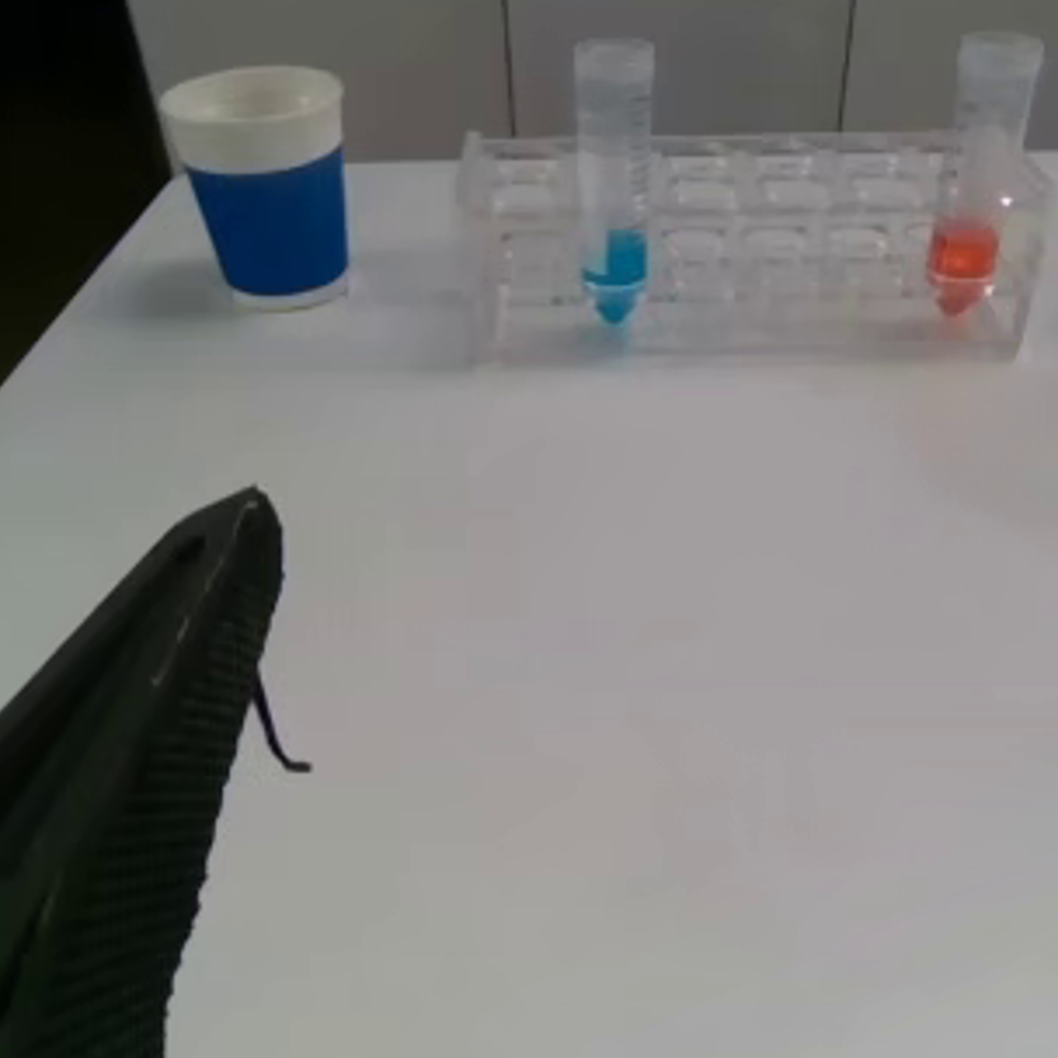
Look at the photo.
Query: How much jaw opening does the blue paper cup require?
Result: 6.4 centimetres
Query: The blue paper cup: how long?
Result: 10.8 centimetres
